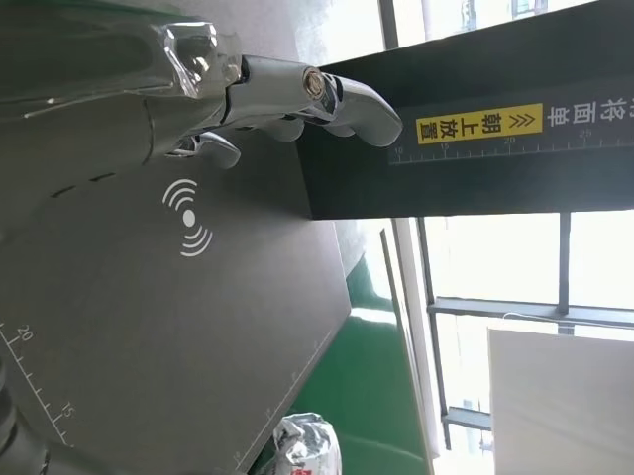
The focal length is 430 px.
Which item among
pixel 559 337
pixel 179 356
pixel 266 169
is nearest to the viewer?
pixel 179 356

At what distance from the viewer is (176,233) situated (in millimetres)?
269

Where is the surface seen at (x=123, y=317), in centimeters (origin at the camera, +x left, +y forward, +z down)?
(10.6, 22.5, 4.3)

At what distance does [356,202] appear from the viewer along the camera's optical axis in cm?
40.8

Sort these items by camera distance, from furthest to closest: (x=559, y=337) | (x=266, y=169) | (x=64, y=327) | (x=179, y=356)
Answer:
1. (x=559, y=337)
2. (x=266, y=169)
3. (x=179, y=356)
4. (x=64, y=327)

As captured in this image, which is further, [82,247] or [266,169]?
[266,169]

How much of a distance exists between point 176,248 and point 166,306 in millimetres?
37

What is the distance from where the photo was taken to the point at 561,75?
0.966ft

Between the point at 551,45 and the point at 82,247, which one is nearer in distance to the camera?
the point at 82,247

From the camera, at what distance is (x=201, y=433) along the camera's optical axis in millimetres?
280

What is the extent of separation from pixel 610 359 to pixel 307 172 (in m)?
2.932

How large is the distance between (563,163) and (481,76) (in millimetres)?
86

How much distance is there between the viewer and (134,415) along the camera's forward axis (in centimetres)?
22.9

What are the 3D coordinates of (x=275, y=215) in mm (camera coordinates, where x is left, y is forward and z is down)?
(38, 384, -20)

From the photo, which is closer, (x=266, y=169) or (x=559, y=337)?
(x=266, y=169)

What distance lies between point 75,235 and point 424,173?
27.0cm

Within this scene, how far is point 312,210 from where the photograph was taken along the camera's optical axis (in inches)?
17.31

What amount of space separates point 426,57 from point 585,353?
2.955m

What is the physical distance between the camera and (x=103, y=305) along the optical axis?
0.214m

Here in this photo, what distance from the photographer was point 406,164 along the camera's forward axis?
14.51 inches

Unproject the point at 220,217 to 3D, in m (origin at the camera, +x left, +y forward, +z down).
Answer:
(0.071, 0.310, -0.015)

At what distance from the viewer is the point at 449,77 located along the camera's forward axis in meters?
0.327

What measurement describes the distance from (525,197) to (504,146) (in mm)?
43
